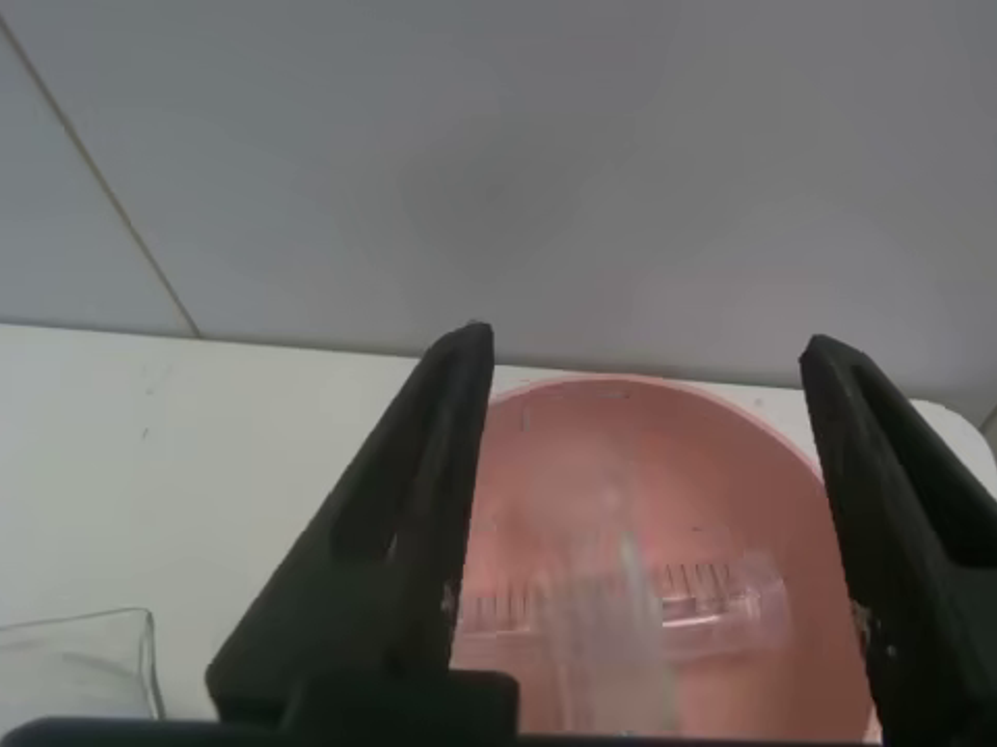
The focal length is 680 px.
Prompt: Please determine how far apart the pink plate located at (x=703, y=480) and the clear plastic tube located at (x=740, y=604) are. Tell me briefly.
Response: My estimate is 4.4 centimetres.

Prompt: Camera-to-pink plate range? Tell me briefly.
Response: Somewhere near 24.0 centimetres.

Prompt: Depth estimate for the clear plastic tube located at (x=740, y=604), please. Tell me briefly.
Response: Its depth is about 22.7 centimetres.

